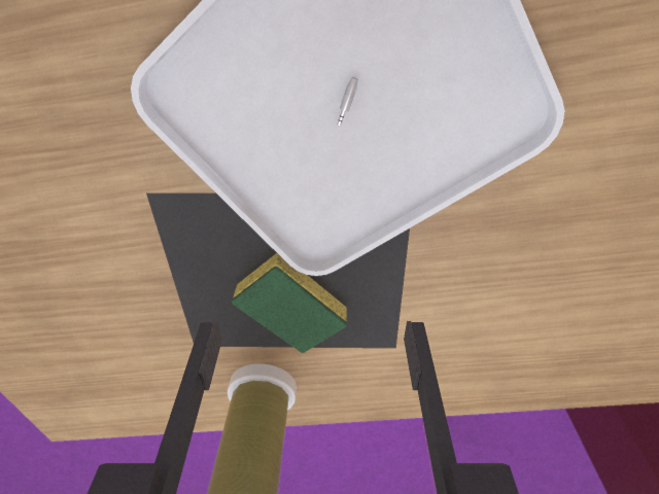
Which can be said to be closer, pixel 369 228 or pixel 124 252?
pixel 369 228

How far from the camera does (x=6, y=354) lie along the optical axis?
528 millimetres

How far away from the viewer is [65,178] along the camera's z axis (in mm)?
377

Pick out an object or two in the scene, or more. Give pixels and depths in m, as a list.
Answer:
- sponge (289, 305): 0.421 m
- plug (347, 98): 0.316 m
- tray (396, 133): 0.339 m

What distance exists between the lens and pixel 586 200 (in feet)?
1.227

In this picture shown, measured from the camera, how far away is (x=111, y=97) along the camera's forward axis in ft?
1.090

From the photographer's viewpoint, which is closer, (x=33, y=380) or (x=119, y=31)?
(x=119, y=31)

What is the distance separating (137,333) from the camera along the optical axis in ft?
1.633

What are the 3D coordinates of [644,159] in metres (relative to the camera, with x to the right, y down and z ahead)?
(0.273, -0.076, 0.350)

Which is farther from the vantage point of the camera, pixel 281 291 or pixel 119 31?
pixel 281 291

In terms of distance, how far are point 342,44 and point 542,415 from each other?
7.384ft

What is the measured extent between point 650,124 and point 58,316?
2.089 feet

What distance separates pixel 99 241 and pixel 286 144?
9.01 inches

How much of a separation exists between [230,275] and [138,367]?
219 mm

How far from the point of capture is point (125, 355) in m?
0.522

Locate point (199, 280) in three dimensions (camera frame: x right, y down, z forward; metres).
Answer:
(-0.143, 0.037, 0.444)

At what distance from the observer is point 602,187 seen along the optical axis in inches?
14.43

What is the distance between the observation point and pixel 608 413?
142.0cm
